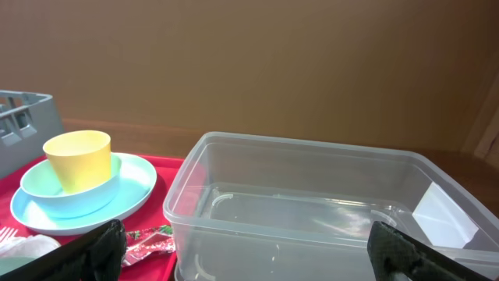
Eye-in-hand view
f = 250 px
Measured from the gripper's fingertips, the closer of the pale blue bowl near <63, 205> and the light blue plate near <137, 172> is the pale blue bowl.
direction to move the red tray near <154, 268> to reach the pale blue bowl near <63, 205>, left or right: left
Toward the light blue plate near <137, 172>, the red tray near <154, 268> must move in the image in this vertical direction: up.
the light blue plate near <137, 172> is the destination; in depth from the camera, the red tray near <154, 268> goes farther
